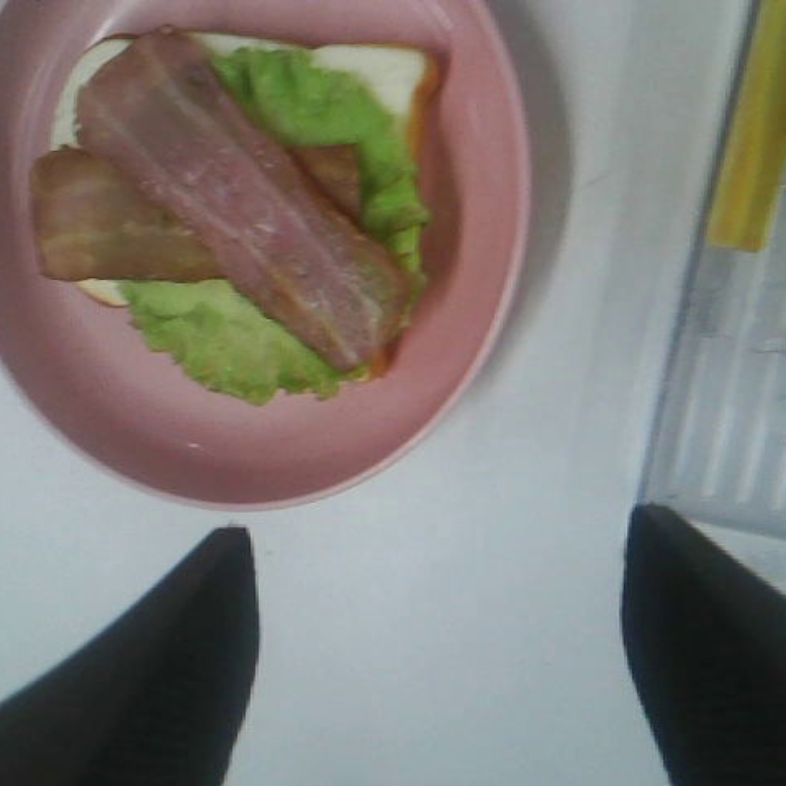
<question>Hand placement for shoving the bacon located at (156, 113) away from the gripper: left or right side of it, from the camera's view?</question>
<answer>right</answer>
<question>If a pan meant to centre the bacon went the wrong way, which edge of the view would the bacon drift toward, right or left?</question>
<answer>left</answer>
